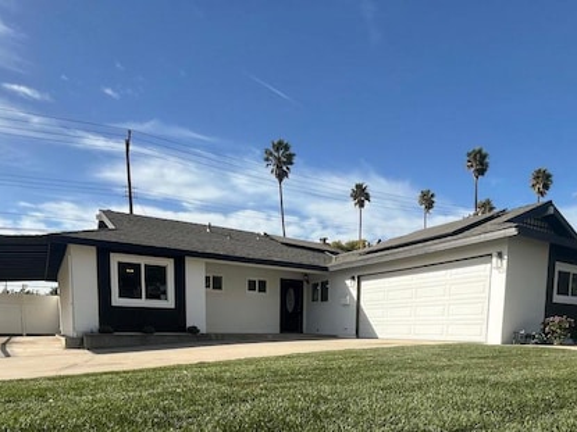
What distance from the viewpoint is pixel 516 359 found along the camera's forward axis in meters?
6.26

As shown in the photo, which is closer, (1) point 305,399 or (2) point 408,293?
(1) point 305,399

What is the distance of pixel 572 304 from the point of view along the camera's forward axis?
1157 cm

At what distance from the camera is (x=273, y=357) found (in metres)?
7.03

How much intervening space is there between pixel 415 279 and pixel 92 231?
9.14 m

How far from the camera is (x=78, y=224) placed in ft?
78.2

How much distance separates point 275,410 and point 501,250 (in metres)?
8.79

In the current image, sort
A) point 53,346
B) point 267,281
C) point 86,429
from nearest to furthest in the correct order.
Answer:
point 86,429
point 53,346
point 267,281

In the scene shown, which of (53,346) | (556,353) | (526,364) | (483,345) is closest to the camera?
(526,364)

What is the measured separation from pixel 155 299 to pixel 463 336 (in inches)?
325

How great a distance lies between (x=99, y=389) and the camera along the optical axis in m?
3.90

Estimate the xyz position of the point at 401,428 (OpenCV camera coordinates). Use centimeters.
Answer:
(70, 132, 267)

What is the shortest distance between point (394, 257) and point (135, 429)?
1089 cm

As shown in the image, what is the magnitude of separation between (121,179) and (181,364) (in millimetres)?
21837

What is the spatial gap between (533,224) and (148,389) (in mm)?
12319

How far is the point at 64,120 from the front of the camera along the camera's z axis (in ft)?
63.6

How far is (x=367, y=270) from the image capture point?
1419 cm

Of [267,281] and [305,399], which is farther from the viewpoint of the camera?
[267,281]

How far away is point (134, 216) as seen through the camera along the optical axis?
15.3 meters

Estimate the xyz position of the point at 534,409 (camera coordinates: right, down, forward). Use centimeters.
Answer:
(182, 143, 317)

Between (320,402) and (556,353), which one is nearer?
(320,402)

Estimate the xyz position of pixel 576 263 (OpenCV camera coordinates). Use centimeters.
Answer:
(782, 128, 1162)

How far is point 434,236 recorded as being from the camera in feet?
45.0
